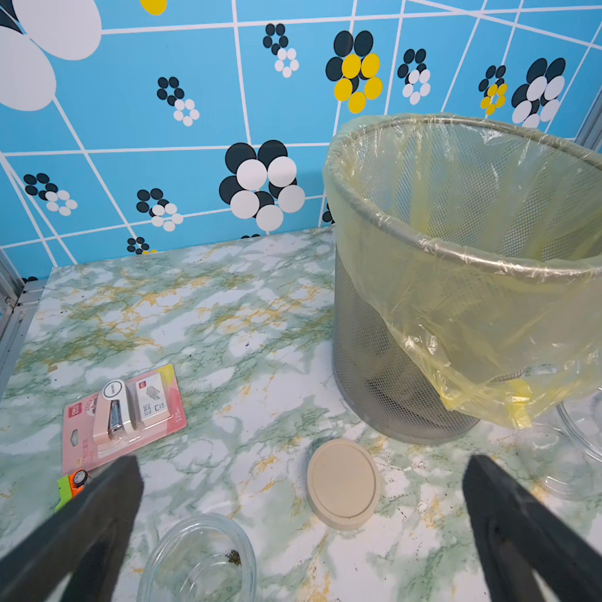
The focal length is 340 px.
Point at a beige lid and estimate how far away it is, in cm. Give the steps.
Pixel: (341, 471)
Endpoints: (307, 484), (380, 484)
Apparent span = 380 - 307 = 73 px
True span ~ 7.9 cm
Distance = focal length * true span / apparent span = 340 * 7.9 / 73 = 36.8 cm
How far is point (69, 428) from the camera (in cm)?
41.0
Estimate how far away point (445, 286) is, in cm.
22.8
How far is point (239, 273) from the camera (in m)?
0.618
